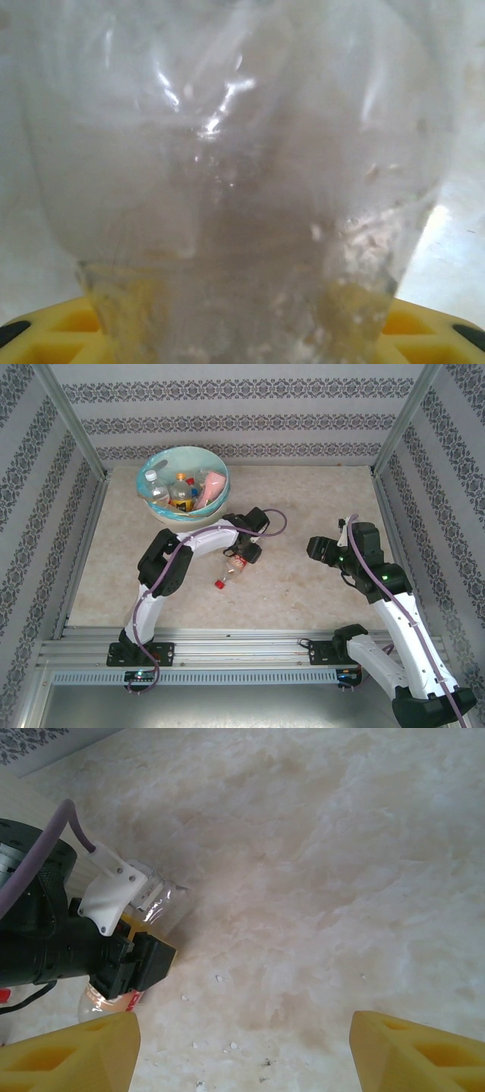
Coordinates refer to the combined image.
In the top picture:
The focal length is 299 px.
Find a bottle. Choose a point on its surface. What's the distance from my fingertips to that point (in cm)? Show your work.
Where the fingertips would meet: pixel (240, 293), depth ≈ 9.4 cm
Bottle: pixel (242, 189), depth ≈ 9.4 cm
Forward = object depth - fingertip depth = 9.4 - 9.4 = 0.0 cm
Right of the fingertips ≈ 0.1 cm
Down from the fingertips ≈ -3.3 cm
Total distance = √(forward² + right² + down²) = √(0.0² + 0.1² + (-3.3)²) = 3.3 cm
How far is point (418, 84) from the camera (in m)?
0.084
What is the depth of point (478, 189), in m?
0.089
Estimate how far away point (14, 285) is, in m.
0.103
